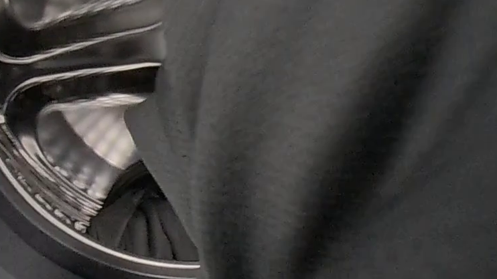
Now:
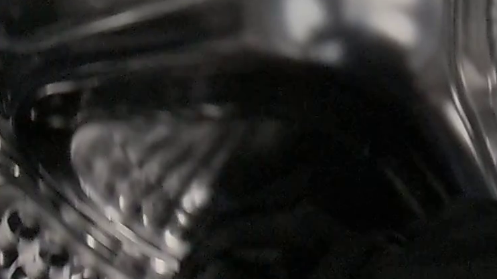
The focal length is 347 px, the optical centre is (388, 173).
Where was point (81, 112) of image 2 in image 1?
[53, 100]
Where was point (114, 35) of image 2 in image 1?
[80, 56]
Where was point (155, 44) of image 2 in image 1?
[101, 61]
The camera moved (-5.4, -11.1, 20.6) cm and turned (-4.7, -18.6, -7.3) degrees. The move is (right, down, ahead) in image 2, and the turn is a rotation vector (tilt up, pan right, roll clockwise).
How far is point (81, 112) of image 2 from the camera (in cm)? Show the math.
In image 1: (53, 100)
Lens distortion: too large to triangulate
Depth ≈ 17.3 cm
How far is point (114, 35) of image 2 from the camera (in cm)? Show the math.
In image 1: (80, 56)
Lens distortion: too large to triangulate
Depth ≈ 15.2 cm
